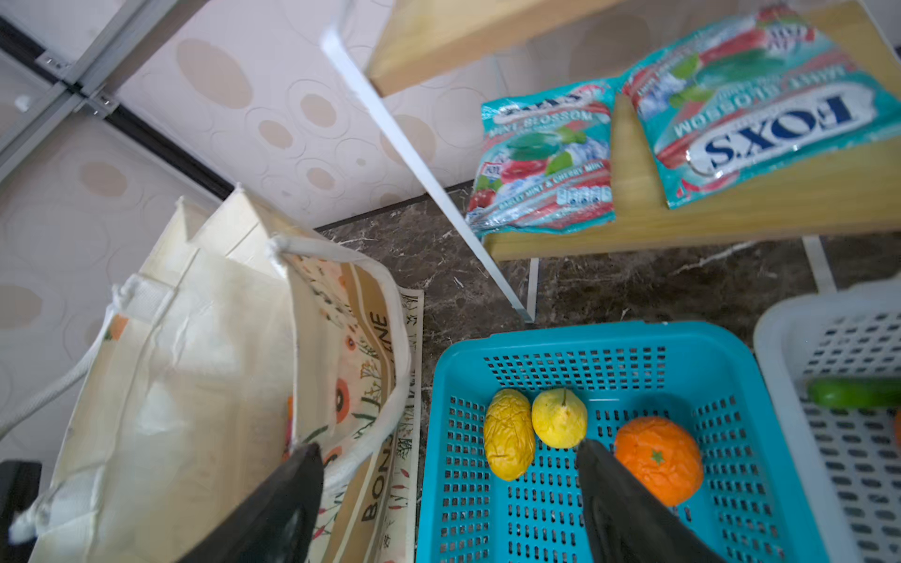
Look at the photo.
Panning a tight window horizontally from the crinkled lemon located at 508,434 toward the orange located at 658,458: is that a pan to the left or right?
right

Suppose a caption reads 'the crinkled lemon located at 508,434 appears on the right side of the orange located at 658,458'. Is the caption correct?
no

